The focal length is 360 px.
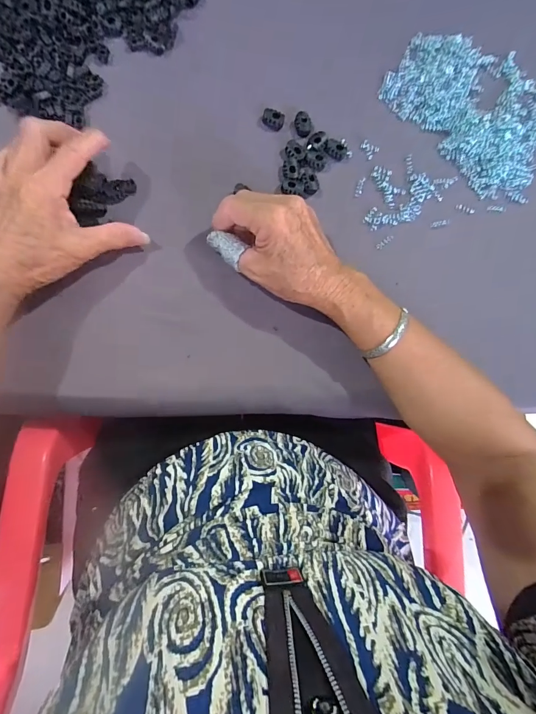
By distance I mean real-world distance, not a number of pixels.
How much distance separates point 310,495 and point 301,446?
0.210 ft

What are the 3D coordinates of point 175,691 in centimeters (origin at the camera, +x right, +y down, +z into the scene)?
(-4.5, 16.1, 17.3)

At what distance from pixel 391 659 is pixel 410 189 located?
1.299 feet

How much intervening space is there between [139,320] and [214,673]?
269mm

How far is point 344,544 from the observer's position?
0.28 meters

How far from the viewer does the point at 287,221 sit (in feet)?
0.92

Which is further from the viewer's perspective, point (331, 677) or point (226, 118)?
point (226, 118)

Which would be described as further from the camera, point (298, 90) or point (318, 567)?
point (298, 90)

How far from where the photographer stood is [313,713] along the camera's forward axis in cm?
16.6

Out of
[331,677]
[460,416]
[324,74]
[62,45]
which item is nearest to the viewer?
[331,677]

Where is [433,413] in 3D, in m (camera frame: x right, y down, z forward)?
(0.138, 0.047, 0.299)

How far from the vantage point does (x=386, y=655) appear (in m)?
0.19

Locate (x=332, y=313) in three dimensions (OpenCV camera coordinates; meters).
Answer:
(0.055, -0.037, 0.309)

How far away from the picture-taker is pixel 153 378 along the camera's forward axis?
35.0cm

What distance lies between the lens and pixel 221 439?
358 mm

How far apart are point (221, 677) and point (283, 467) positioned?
6.30 inches

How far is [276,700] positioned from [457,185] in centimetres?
45.8

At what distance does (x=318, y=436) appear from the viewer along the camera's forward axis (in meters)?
0.42

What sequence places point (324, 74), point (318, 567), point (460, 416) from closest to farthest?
1. point (318, 567)
2. point (460, 416)
3. point (324, 74)

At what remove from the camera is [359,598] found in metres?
0.23

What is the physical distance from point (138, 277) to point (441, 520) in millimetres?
383

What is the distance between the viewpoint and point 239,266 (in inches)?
12.30
